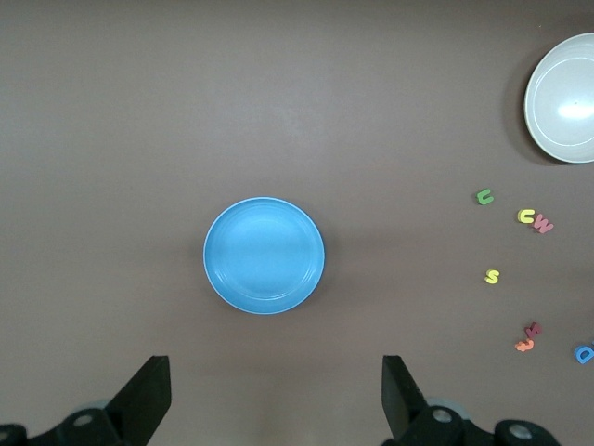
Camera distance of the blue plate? 0.606 m.
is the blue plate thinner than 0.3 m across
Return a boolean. True
